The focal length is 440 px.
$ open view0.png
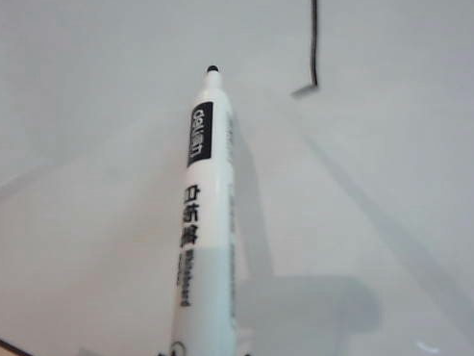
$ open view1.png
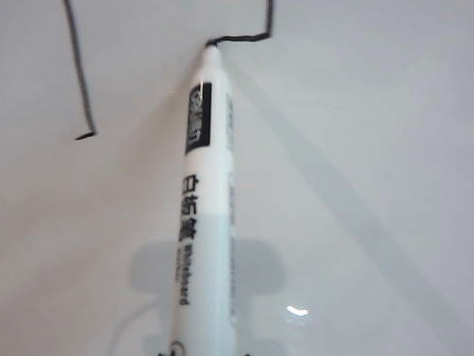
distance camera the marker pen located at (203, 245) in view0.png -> The marker pen located at (203, 245) in view0.png sits about 11cm away.
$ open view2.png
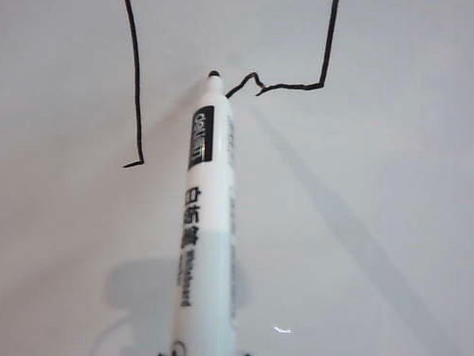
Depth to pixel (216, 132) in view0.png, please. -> 14cm, roughly.
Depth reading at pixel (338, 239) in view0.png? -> Depth: 22cm.
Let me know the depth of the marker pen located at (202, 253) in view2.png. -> Maybe 11cm.
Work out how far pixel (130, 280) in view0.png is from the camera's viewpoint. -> That's 34cm.
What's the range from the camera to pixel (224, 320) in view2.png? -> Around 10cm.
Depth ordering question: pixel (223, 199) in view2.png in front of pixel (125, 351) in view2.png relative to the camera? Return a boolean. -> true
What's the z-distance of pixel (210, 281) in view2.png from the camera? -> Depth: 11cm.
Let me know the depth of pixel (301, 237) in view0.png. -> Approximately 23cm.
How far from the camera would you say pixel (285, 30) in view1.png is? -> It's about 16cm away.
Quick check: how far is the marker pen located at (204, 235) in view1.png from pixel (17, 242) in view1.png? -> roughly 21cm
